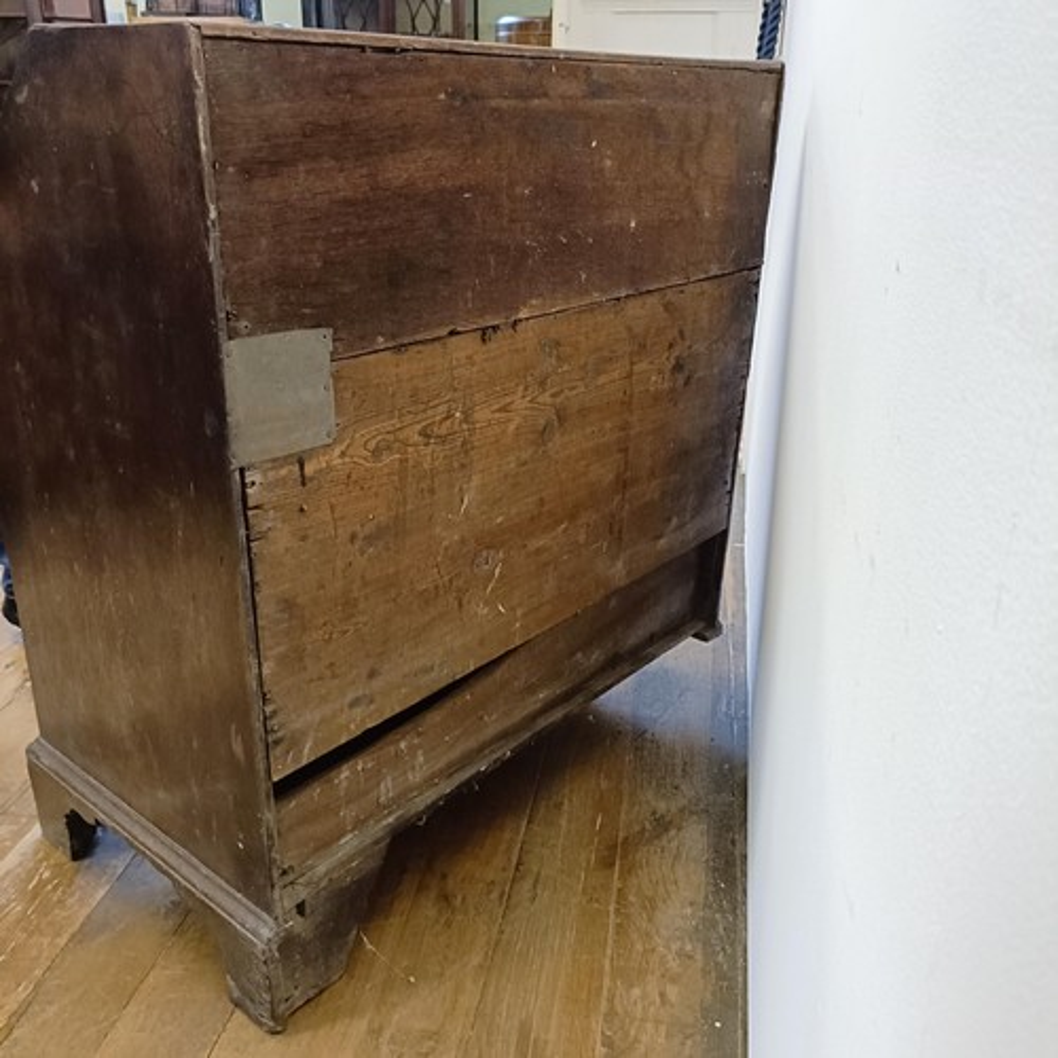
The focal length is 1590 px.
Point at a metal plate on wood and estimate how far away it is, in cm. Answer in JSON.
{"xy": [278, 394], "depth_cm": 163.2}
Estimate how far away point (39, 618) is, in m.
2.101
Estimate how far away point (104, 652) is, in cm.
198.5
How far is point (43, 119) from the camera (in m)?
1.698
